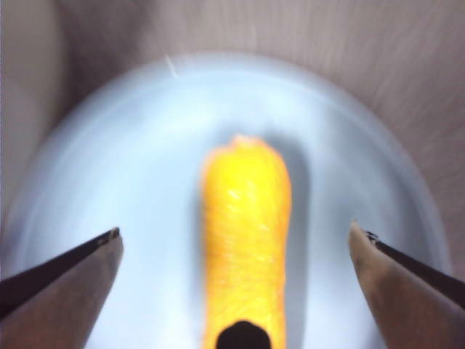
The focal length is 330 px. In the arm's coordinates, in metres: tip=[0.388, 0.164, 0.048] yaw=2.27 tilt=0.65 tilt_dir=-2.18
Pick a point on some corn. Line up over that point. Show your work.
Corn: pixel (245, 254)
Spot straight below the gripper: (238, 236)
Gap right in the picture ≈ 0.003 m
Gap up in the picture ≈ -0.008 m
Picture right, in the arm's axes = (cos(yaw), sin(yaw)) = (cos(2.27), sin(2.27)) = (-0.644, 0.765)
Picture up, in the arm's axes = (-sin(yaw), cos(yaw)) = (-0.765, -0.644)
Move = gap right × picture right + gap up × picture up = 0.003 × (-0.644, 0.765) + (-0.008) × (-0.765, -0.644) = (0.004, 0.007) m
New position = tip + move = (0.388, 0.164) + (0.004, 0.007) = (0.392, 0.171) m
Length of the move = √(0.004² + 0.007²) = 0.008 m
Lined up before the move (within 0.02 m)? 0.008 < 0.02, so yes
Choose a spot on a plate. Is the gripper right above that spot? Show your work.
Plate: pixel (130, 166)
Spot straight below the gripper: (238, 236)
Gap right in the picture ≈ -0.065 m
Gap up in the picture ≈ 0.039 m
Picture right, in the arm's axes = (cos(yaw), sin(yaw)) = (cos(2.27), sin(2.27)) = (-0.644, 0.765)
Picture up, in the arm's axes = (-sin(yaw), cos(yaw)) = (-0.765, -0.644)
Move = gap right × picture right + gap up × picture up = -0.065 × (-0.644, 0.765) + 0.039 × (-0.765, -0.644) = (0.012, -0.075) m
New position = tip + move = (0.388, 0.164) + (0.012, -0.075) = (0.400, 0.089) m
Length of the move = √(0.012² + (-0.075)²) = 0.076 m
Lined up (within 0.02 m)? 0.076 ≥ 0.02, so no
